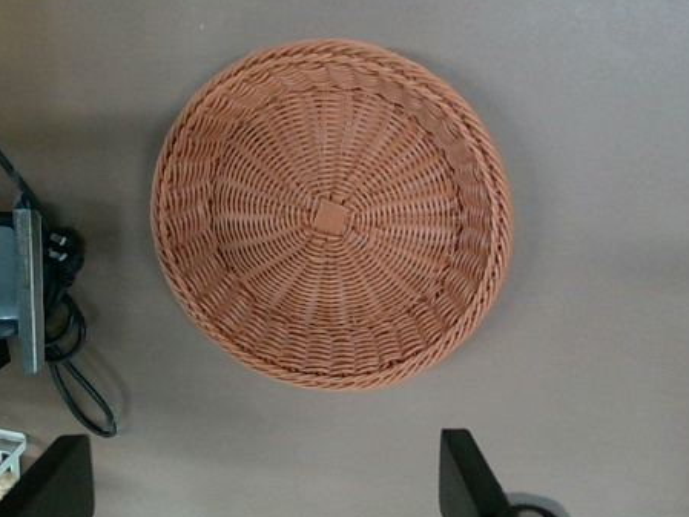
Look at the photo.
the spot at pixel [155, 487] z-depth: 663 mm
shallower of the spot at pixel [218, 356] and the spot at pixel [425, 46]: The spot at pixel [425, 46]
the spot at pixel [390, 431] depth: 602 mm
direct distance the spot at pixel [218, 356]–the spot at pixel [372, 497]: 221 mm
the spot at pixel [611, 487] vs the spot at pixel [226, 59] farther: The spot at pixel [611, 487]
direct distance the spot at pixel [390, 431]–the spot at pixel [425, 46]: 368 mm
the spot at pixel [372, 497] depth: 633 mm
